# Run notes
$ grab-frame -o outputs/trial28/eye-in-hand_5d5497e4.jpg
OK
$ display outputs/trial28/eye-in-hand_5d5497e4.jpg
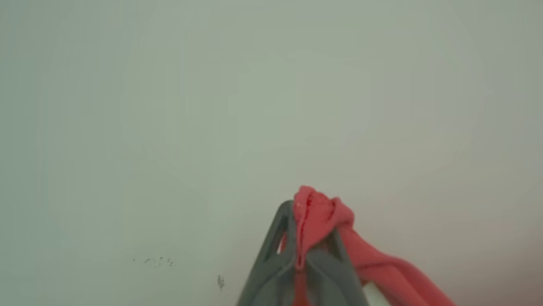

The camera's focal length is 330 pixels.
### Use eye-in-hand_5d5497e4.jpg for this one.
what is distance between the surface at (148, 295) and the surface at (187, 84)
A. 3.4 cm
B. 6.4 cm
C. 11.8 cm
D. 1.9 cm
C.

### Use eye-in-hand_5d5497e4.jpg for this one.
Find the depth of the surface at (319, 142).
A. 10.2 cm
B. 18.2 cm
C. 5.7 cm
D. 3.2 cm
B.

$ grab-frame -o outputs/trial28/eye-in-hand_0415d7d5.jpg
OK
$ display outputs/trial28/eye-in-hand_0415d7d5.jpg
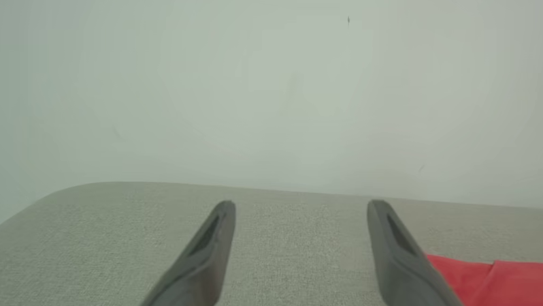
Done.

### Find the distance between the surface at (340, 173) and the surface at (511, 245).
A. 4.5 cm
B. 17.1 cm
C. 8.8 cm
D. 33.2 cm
D.

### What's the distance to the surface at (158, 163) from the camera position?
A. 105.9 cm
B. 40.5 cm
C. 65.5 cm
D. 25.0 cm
C.

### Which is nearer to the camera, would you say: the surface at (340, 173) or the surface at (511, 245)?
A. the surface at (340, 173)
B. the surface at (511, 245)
B.

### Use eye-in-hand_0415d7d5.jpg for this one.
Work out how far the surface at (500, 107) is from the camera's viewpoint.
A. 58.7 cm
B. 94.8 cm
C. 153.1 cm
A.

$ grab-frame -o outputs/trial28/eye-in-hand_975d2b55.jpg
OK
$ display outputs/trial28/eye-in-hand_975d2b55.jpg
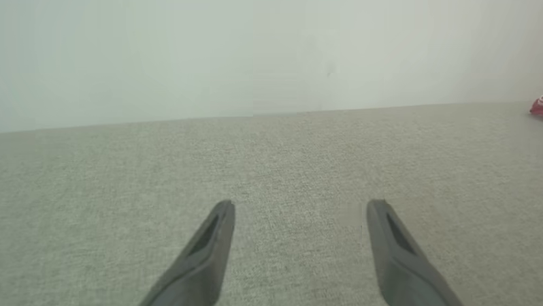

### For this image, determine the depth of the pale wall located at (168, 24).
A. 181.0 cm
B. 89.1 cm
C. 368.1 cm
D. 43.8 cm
D.

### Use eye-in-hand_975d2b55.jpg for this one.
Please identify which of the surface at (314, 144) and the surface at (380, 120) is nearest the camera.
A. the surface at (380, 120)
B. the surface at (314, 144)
B.

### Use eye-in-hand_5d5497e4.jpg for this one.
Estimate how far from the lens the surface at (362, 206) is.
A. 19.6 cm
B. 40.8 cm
A.

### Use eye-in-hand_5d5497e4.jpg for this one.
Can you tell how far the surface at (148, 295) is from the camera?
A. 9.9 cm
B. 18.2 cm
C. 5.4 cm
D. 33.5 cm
B.

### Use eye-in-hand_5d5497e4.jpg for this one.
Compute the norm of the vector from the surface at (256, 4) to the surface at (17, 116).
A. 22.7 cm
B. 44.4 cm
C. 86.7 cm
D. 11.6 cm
D.

